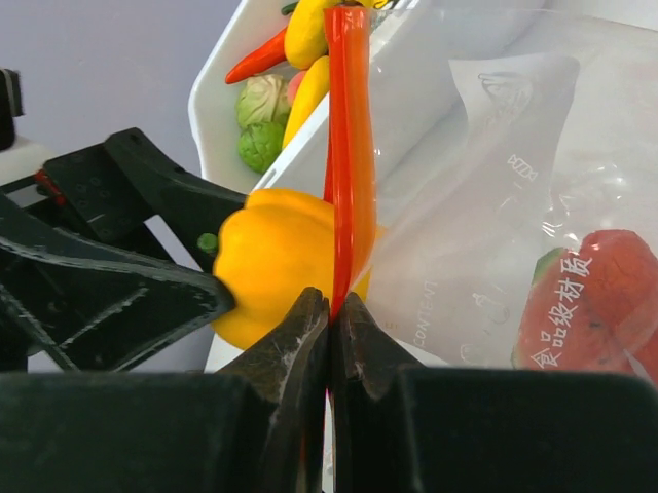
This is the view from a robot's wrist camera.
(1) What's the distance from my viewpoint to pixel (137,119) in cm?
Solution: 66.9
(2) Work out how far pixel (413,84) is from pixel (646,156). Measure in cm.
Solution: 19.7
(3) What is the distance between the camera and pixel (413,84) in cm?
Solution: 40.6
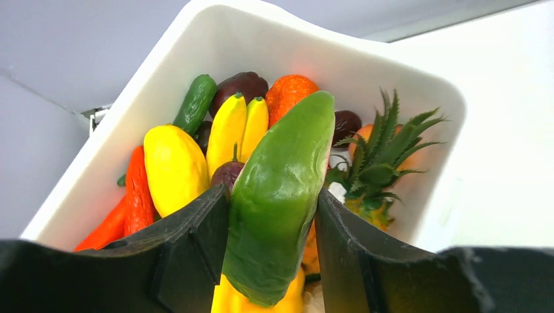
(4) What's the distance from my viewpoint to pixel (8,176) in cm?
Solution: 36.6
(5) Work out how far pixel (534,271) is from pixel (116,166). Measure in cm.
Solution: 34.0
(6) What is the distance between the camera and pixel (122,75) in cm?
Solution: 42.2
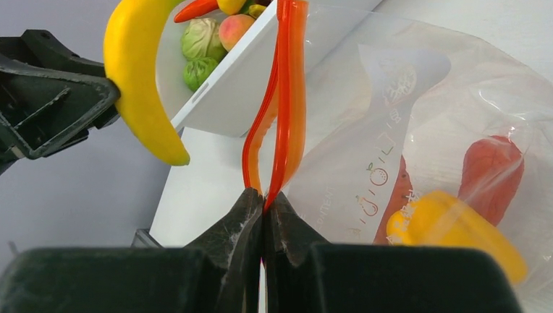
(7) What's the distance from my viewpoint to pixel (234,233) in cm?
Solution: 9.1
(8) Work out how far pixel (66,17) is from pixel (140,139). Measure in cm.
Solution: 50.1
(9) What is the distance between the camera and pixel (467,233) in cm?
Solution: 26.5
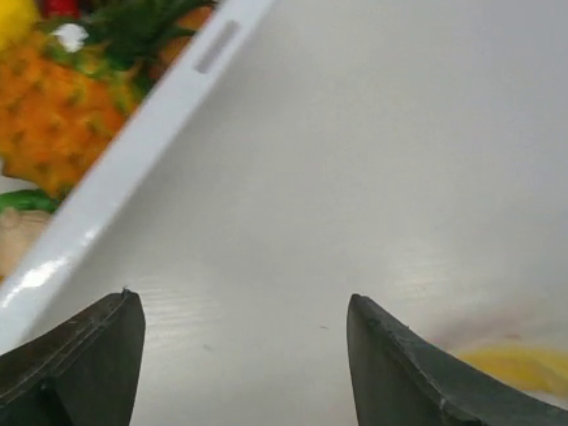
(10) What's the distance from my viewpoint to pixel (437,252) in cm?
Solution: 47.7
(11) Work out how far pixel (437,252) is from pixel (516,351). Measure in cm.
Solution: 9.9
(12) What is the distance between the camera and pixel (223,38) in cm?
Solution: 30.7
